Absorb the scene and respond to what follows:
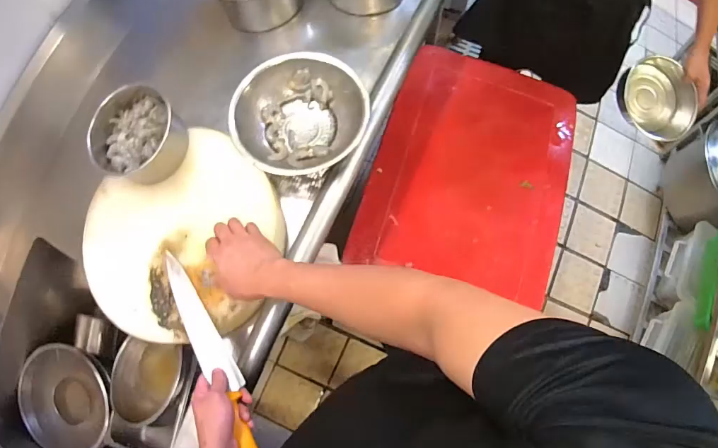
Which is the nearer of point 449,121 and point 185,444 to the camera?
point 185,444

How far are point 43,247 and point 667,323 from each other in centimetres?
177.6

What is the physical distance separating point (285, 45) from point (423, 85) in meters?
0.364

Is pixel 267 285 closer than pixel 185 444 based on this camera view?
Yes

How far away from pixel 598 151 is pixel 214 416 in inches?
66.57

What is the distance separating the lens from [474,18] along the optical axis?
1074 millimetres

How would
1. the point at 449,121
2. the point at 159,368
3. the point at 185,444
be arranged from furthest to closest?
1. the point at 449,121
2. the point at 159,368
3. the point at 185,444

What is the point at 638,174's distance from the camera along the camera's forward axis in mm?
1543

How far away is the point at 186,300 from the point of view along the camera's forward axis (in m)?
0.623

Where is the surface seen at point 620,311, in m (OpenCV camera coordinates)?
(0.988, 0.314, 1.414)

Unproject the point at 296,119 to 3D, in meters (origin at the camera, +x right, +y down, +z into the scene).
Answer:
(-0.114, -0.193, 0.780)

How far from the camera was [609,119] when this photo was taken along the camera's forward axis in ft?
5.269

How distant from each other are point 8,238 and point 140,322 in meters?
0.475

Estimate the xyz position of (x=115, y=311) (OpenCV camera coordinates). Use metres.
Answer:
(-0.404, 0.139, 0.634)

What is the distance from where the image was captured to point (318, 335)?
1.451 metres

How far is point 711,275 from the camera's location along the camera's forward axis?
103.7 cm

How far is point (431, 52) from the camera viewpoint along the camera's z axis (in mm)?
1141

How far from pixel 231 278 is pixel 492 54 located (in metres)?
1.004

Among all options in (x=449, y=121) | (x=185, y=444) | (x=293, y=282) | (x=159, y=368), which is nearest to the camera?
(x=293, y=282)

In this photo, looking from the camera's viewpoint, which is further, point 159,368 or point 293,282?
point 159,368

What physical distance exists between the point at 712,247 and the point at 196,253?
1471mm

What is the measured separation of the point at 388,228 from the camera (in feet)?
3.218

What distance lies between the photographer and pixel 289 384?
1.458m
